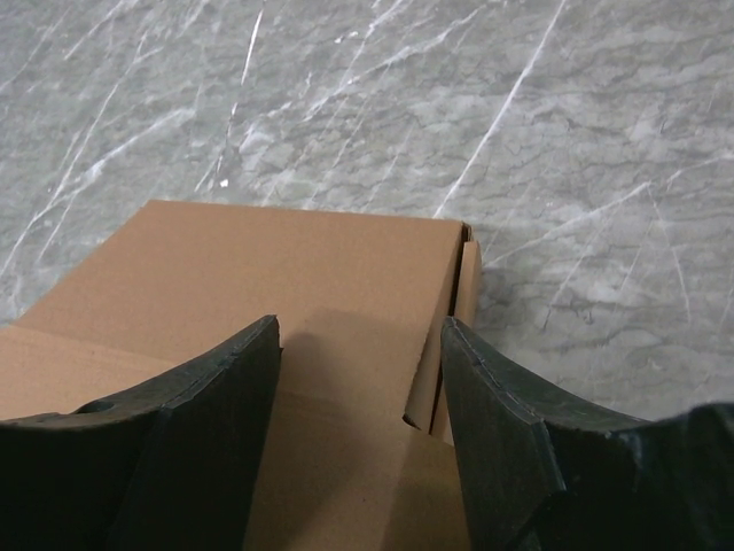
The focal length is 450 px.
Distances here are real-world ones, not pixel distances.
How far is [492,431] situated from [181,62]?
0.36 m

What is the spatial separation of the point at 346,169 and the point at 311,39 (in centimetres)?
10.7

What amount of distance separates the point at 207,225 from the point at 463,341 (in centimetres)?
15.0

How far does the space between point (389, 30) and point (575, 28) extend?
0.11 meters

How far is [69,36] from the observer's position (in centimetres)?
39.4

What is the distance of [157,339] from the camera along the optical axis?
16.8cm

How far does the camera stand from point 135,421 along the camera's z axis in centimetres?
6.3

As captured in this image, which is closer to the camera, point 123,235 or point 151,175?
point 123,235

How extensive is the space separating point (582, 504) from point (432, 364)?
4.06 inches

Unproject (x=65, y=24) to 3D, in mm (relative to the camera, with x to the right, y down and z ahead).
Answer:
(-278, -222, 400)

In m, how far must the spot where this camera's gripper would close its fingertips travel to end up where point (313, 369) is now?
0.02

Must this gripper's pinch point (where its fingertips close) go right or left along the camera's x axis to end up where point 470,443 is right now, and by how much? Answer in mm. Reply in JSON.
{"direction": "right", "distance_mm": 27}

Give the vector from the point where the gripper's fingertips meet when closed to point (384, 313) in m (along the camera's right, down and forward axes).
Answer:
(0.009, -0.004, 0.014)

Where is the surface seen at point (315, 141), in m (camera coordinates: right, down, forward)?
(-0.038, -0.082, 0.283)

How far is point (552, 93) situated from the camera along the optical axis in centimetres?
24.4

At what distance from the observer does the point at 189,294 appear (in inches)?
7.21

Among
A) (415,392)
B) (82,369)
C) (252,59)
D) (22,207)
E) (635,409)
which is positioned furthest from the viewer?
(22,207)

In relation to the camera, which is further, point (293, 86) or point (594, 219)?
point (293, 86)

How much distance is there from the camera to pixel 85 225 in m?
0.33

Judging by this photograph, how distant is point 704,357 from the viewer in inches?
7.58

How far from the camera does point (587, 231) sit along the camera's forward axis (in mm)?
220

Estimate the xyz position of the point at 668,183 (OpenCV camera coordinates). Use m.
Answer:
(0.140, -0.043, 0.214)

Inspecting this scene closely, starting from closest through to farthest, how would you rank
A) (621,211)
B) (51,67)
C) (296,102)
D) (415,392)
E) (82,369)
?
(415,392), (82,369), (621,211), (296,102), (51,67)

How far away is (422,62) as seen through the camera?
0.900ft

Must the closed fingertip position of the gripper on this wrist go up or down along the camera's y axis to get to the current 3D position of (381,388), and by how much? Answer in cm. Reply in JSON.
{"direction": "down", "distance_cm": 1.8}

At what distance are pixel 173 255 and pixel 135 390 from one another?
0.13 m
